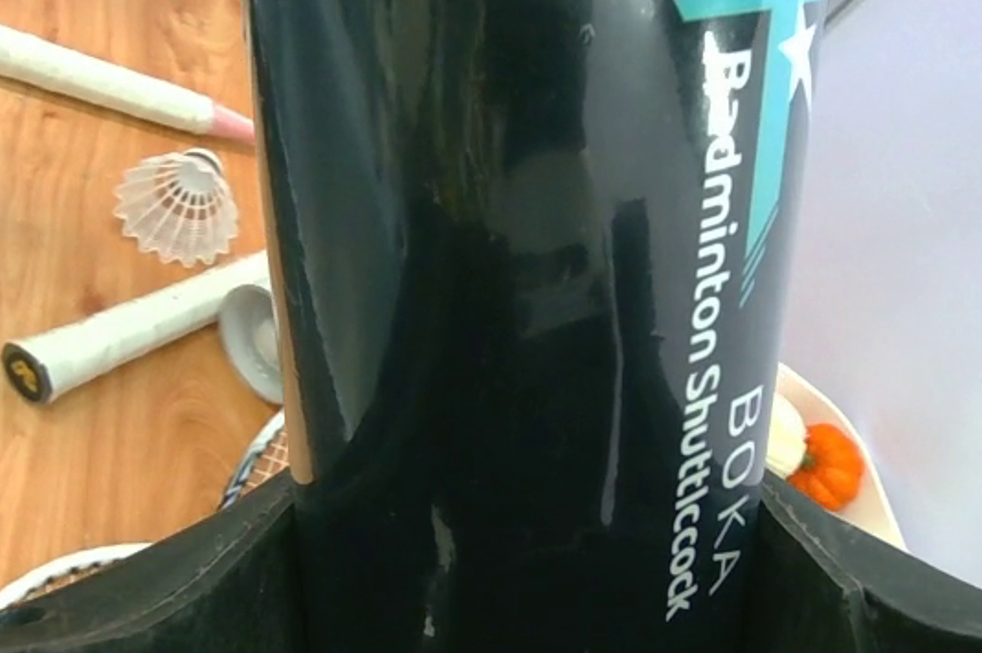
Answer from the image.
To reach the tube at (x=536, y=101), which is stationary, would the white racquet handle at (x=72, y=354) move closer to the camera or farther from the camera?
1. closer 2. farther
1. closer

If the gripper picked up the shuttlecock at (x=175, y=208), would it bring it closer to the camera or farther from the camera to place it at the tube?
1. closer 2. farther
1. closer

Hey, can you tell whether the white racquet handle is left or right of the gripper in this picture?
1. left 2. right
1. left

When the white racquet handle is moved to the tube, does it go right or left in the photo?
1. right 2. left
1. right

